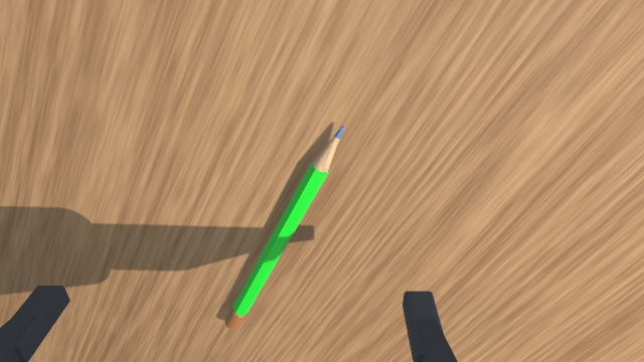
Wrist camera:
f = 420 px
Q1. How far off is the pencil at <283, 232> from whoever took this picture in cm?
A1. Roughly 16.2 centimetres.

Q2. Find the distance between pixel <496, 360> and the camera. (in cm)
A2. Roughly 20.7 centimetres.

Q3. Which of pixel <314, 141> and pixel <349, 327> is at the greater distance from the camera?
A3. Pixel <349, 327>.

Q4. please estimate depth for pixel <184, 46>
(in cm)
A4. Roughly 13.3 centimetres.

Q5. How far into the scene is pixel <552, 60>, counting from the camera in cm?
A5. Roughly 13.2 centimetres.

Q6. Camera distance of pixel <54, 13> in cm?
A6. Roughly 12.9 centimetres.

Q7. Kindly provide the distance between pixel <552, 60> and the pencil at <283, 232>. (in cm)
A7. Roughly 11.0 centimetres.

